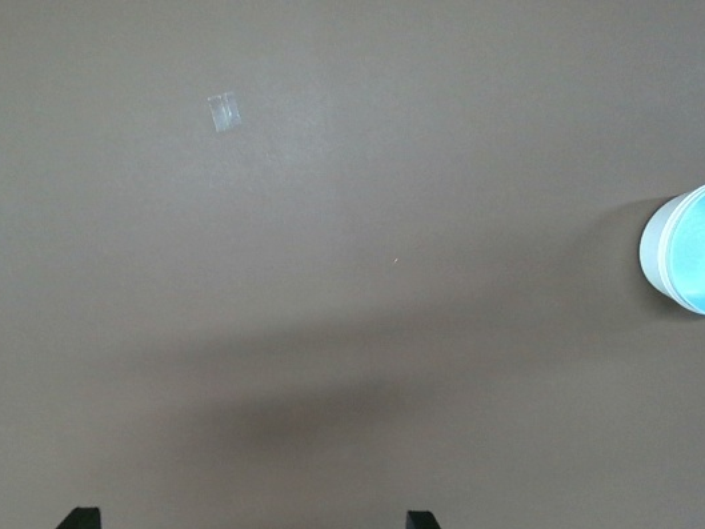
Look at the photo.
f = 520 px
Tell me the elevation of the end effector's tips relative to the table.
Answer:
about 339 mm
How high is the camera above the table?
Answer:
about 487 mm
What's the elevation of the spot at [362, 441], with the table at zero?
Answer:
about 0 mm
